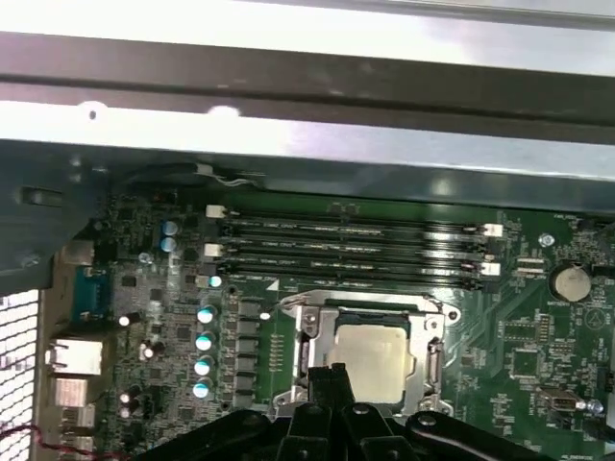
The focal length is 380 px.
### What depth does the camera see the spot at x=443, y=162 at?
0.068m

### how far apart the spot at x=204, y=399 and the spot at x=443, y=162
0.199m

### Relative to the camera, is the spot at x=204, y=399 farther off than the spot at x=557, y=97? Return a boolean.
True

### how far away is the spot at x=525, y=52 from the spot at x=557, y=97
0.225m

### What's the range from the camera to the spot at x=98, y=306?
0.209m

